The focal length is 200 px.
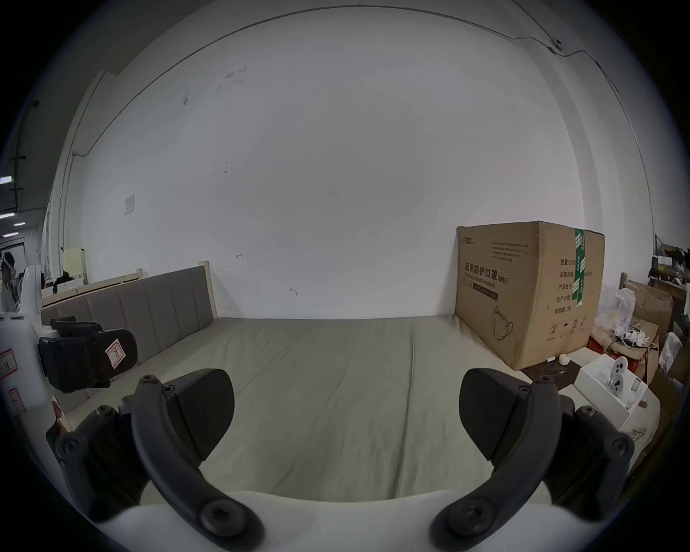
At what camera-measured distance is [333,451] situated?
0.331 meters

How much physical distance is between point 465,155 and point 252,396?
1.493 m

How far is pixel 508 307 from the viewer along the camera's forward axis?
58.7 cm

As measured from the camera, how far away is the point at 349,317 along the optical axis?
1.144m

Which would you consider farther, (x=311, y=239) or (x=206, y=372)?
(x=311, y=239)

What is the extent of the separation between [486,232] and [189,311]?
5.117 ft

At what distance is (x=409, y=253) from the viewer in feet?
3.463

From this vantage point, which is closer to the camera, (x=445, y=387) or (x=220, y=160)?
(x=445, y=387)

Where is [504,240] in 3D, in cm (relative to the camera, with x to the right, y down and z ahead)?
(59.7, -13.3, 60.1)

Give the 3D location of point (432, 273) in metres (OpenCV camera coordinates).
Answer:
(0.487, -0.017, 1.064)

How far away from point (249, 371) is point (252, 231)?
79.0cm

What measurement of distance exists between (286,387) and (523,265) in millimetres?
860

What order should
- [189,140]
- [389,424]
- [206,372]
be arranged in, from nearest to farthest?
[206,372], [389,424], [189,140]

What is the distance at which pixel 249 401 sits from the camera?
0.474 metres

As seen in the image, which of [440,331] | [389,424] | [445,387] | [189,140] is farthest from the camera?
[189,140]

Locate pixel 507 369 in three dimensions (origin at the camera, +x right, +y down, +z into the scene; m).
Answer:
(0.559, 0.321, 0.503)

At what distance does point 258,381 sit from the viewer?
0.577 meters

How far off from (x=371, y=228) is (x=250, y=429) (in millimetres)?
996

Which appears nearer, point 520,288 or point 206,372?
point 206,372

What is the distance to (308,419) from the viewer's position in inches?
16.89

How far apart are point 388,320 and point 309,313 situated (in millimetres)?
451

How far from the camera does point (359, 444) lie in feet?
1.136

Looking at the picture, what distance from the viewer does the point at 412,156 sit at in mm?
948
